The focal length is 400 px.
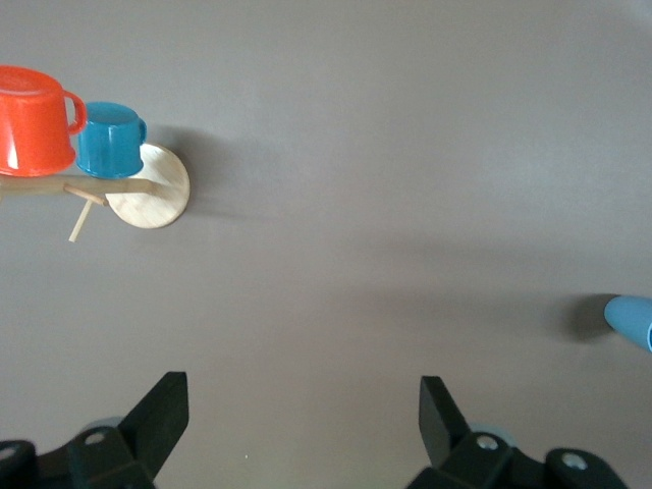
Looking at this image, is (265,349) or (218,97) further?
(265,349)

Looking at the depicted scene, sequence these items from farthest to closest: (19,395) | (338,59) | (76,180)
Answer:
(19,395)
(338,59)
(76,180)

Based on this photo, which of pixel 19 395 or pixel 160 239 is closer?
pixel 160 239

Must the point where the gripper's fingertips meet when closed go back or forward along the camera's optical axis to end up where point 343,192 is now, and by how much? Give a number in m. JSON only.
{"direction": "forward", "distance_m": 0.446}

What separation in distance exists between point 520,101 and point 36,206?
30.23 inches

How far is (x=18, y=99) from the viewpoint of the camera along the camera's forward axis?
0.31 metres

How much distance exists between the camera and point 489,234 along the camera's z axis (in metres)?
0.62

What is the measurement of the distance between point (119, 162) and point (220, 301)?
26.3cm

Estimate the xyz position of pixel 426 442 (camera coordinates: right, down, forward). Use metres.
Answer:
(0.036, 0.071, 0.145)

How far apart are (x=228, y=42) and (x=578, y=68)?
1.697ft

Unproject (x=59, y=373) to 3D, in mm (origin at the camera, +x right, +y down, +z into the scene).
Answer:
(-457, 211, 663)

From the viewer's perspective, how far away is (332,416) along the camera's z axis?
2.183ft

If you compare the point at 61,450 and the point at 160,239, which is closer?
the point at 61,450

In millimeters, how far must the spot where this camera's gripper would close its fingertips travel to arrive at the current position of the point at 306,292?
471

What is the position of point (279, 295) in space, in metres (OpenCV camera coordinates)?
(-0.080, 0.076, 0.636)

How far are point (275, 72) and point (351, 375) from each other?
491 millimetres

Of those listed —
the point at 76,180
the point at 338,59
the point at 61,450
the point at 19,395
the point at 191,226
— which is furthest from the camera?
the point at 19,395

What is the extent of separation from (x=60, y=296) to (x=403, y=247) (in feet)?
1.85

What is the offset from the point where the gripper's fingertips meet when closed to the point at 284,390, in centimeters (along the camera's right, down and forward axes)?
(-6.4, 17.5, 49.6)

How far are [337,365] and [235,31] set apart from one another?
0.54 metres

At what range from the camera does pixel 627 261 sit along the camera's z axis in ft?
2.02

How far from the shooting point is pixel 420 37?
1.884ft

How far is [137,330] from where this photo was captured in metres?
0.65

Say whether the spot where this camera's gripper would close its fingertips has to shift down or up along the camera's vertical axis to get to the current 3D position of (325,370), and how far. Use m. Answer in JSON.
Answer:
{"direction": "down", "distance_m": 0.139}

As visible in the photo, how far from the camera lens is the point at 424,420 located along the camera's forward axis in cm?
14.6

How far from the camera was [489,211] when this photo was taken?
0.61 meters

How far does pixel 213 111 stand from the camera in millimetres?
595
